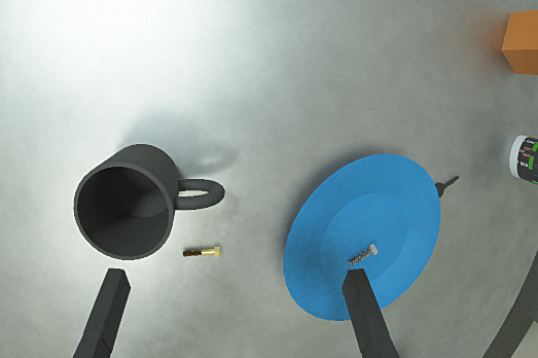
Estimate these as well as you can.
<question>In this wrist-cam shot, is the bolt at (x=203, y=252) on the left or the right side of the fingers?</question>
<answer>Left, no doubt.</answer>
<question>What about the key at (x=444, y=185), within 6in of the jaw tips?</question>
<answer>no</answer>
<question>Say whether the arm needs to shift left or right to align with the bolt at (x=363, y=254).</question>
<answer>Right for the bolt at (x=363, y=254).</answer>
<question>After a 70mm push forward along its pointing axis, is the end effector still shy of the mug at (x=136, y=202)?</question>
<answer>yes</answer>
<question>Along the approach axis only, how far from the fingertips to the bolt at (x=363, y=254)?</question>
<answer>Approximately 12.5cm.</answer>
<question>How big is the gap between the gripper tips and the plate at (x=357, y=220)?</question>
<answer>20.6cm, roughly.</answer>
